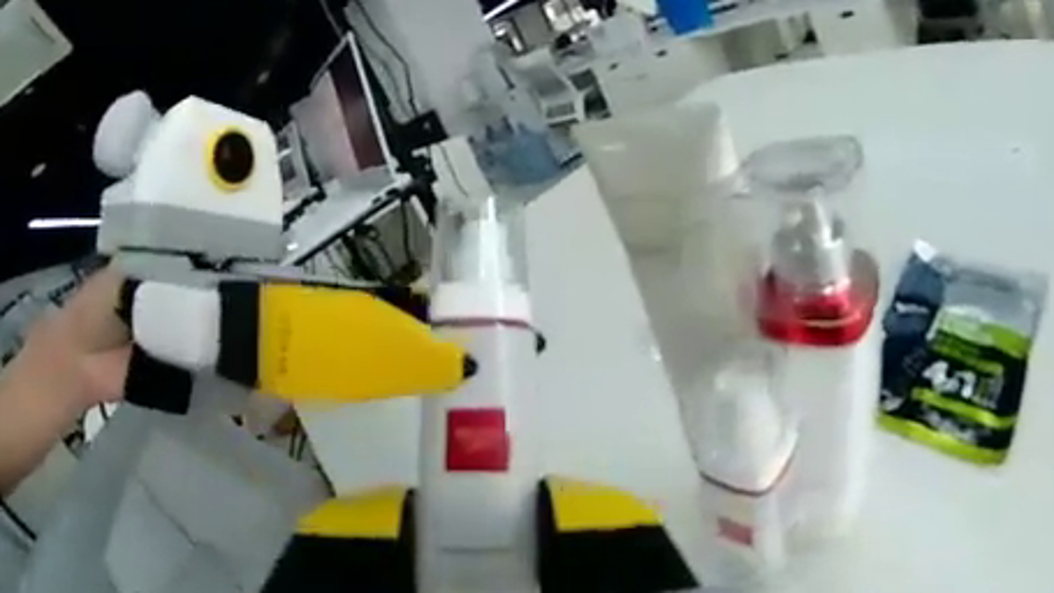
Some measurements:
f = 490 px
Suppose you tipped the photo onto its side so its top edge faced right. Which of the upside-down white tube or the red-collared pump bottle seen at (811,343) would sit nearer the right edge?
the upside-down white tube
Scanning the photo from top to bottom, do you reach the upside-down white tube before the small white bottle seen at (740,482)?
yes
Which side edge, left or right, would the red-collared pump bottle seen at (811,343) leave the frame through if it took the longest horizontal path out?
left
